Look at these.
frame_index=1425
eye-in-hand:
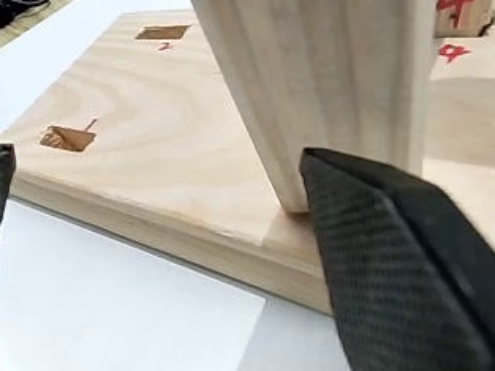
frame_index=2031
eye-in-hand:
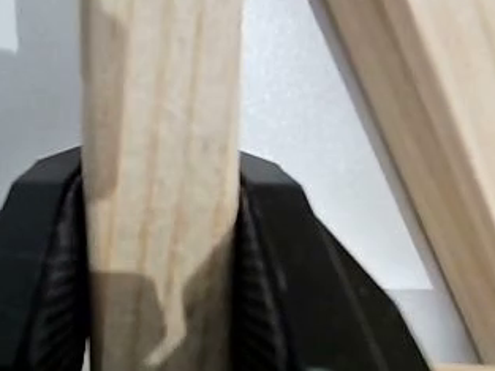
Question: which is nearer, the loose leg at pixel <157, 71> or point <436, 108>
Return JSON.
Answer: {"value": "loose leg at pixel <157, 71>"}

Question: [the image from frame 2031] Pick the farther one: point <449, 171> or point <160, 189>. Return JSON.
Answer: {"value": "point <449, 171>"}

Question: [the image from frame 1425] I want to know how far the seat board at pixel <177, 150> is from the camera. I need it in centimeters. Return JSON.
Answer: {"value_cm": 17.4}

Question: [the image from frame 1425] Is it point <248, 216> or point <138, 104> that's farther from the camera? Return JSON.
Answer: {"value": "point <138, 104>"}

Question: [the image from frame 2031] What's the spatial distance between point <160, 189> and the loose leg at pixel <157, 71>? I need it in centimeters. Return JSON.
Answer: {"value_cm": 1.7}

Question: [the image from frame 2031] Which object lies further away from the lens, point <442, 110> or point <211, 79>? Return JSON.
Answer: {"value": "point <442, 110>"}

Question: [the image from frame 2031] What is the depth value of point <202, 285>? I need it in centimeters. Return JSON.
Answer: {"value_cm": 7.2}

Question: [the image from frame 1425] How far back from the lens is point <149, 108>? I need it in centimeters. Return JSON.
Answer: {"value_cm": 20.0}

